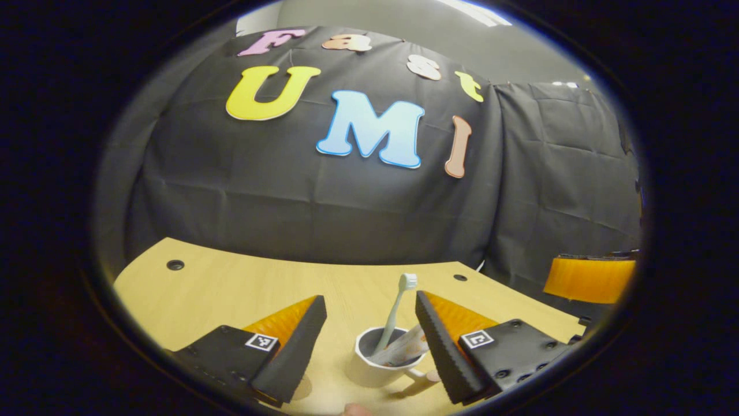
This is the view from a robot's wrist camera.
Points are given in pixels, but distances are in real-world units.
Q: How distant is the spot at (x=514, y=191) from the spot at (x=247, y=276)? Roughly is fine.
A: That's roughly 1.31 m.
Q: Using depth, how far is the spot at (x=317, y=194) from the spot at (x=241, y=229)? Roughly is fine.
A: The distance is about 0.33 m.
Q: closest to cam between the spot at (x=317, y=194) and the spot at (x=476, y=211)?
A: The spot at (x=317, y=194) sits closer.
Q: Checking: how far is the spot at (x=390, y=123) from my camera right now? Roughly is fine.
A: Roughly 0.69 m.
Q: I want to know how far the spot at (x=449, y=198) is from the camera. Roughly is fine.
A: 0.80 m from the camera.
